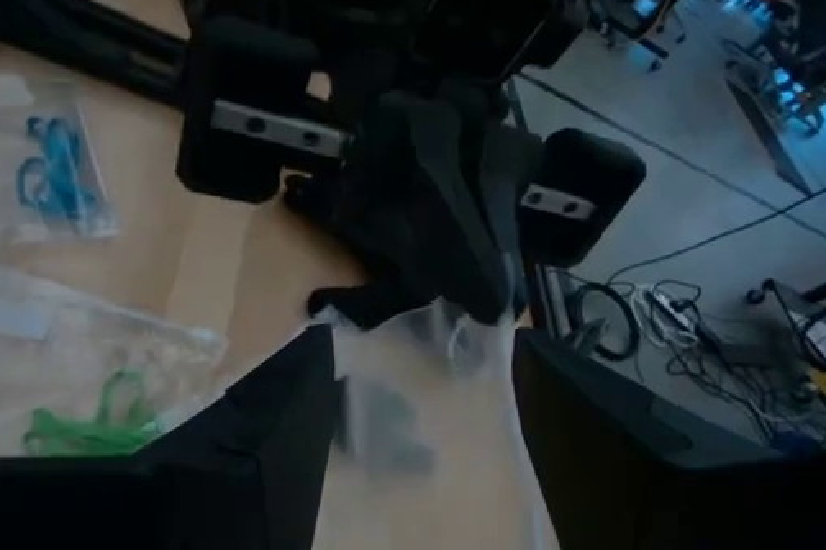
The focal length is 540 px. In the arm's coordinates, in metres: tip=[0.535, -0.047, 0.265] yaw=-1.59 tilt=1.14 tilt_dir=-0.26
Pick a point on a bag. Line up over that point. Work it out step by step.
Bag: pixel (431, 390)
Going straight down, the gripper lands: below the picture
Error right in the picture ≈ 0.176 m
Error up in the picture ≈ 0.148 m
Picture right, in the arm's axes = (cos(yaw), sin(yaw)) = (cos(-1.59), sin(-1.59)) = (-0.019, -1.000)
Picture up, in the arm's axes = (-sin(yaw), cos(yaw)) = (1.000, -0.019)
Move = error right × picture right + error up × picture up = 0.176 × (-0.019, -1.000) + 0.148 × (1.000, -0.019) = (0.145, -0.179) m
New position = tip + move = (0.535, -0.047) + (0.145, -0.179) = (0.680, -0.226) m
Distance to move = √(0.145² + (-0.179)²) = 0.230 m
Lined up before the move (within 0.02 m)? 0.230 ≥ 0.02, so no
